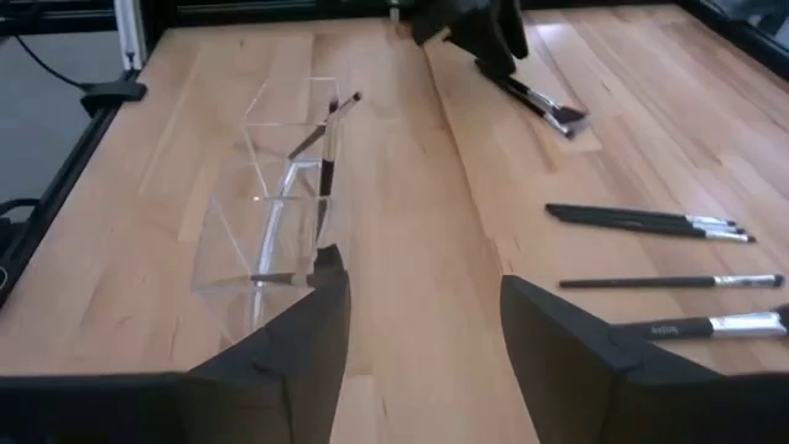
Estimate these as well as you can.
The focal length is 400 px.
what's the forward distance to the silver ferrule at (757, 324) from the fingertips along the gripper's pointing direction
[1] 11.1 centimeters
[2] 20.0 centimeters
1
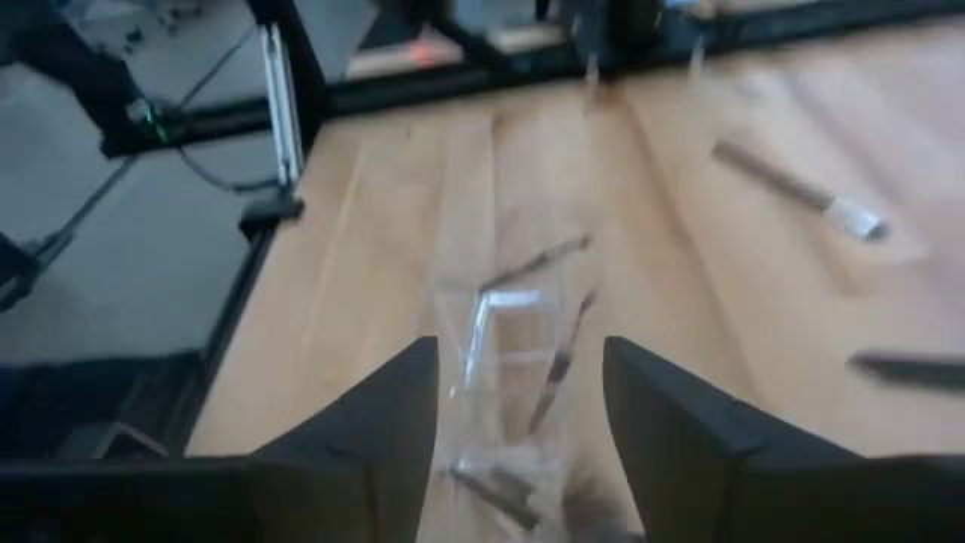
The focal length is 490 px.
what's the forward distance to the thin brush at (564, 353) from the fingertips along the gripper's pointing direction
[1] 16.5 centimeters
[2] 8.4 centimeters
1
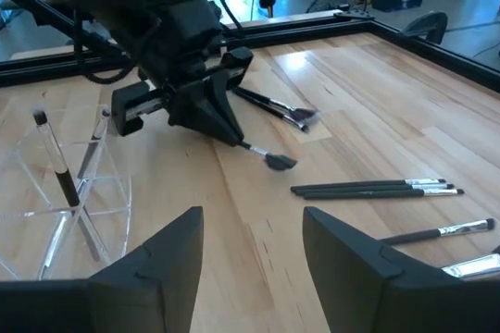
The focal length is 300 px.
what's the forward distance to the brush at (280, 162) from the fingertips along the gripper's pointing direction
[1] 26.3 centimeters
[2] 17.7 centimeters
2
